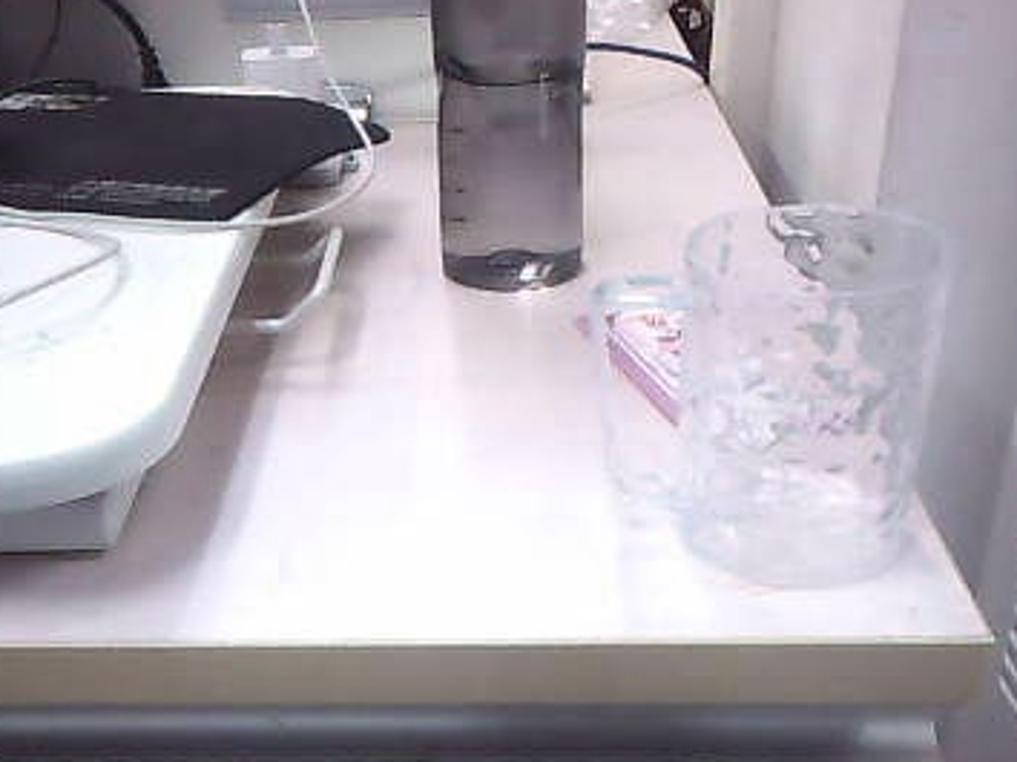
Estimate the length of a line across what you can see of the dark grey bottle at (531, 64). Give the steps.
Physical size ≈ 6.7 cm
Opposite edges: (438, 72), (584, 60)
Size in pixels = √((584 − 438)² + (72 − 60)²) = 146 px
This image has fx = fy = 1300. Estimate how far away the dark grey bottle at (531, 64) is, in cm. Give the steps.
Distance from the camera = focal length × physical size / size in pixels = 1300 × 6.7 / 146 = 59.7 cm
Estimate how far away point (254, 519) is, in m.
0.461
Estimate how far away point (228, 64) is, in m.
0.894
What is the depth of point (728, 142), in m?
0.830
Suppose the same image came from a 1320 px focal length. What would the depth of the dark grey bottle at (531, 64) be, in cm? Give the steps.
Distance from the camera = focal length × physical size / size in pixels = 1320 × 6.7 / 146 = 60.6 cm
